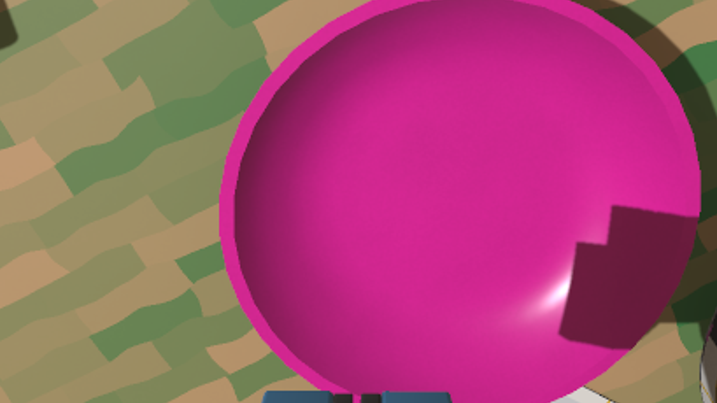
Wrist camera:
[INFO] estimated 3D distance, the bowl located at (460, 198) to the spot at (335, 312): 38 millimeters
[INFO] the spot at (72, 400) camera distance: 253 millimeters
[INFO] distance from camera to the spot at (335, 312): 236 millimeters
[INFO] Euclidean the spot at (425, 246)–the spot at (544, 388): 42 millimeters
